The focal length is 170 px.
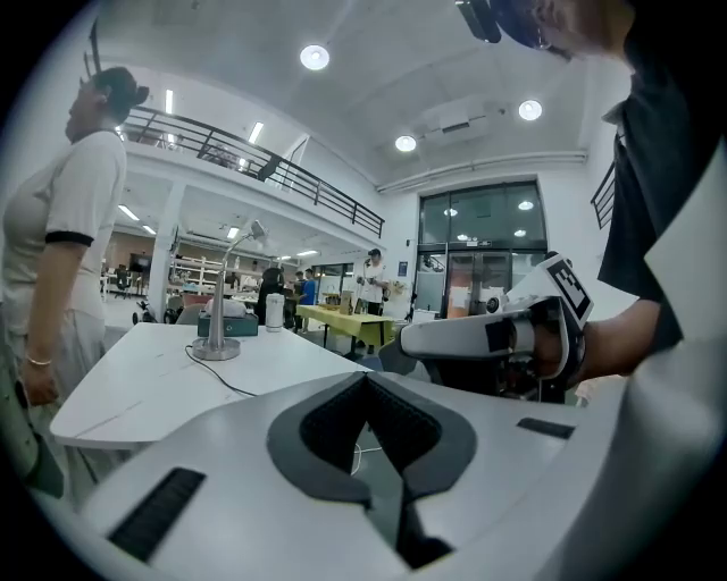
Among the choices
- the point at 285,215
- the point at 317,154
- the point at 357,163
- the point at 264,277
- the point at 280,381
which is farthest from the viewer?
the point at 357,163

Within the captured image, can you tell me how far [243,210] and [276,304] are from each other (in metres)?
3.239

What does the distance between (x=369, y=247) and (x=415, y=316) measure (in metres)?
2.301

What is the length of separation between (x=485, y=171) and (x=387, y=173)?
309.4 centimetres

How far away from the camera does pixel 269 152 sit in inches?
104.33

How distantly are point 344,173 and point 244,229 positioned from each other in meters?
3.122

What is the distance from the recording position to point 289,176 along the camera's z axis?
130.01 inches

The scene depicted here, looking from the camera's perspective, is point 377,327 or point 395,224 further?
point 395,224

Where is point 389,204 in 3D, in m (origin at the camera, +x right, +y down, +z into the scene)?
(0.931, -2.876, 5.504)

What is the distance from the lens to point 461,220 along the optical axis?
165.79 inches

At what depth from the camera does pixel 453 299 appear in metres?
4.146

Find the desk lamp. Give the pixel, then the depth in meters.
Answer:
(217, 342), 0.387 meters

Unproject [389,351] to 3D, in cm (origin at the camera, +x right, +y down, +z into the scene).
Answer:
(15.4, 35.8, 93.4)

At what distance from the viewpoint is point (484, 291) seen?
142.29 inches

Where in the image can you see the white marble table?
[149, 380]

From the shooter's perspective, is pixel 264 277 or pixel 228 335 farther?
pixel 264 277

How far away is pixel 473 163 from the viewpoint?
10.971 feet

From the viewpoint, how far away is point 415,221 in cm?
485.1

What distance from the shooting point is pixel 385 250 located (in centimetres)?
538.0
